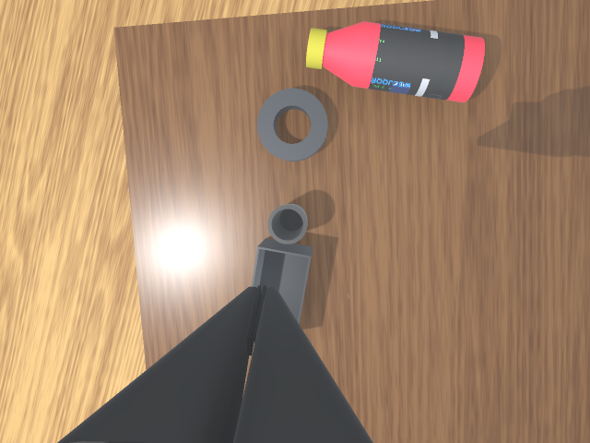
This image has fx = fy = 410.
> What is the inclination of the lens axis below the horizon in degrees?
83 degrees
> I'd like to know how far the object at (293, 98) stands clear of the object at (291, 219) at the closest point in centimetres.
3.7 cm
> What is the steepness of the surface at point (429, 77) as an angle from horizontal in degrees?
37 degrees
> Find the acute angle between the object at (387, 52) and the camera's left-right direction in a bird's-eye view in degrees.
9 degrees
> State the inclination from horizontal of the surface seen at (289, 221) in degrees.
0 degrees
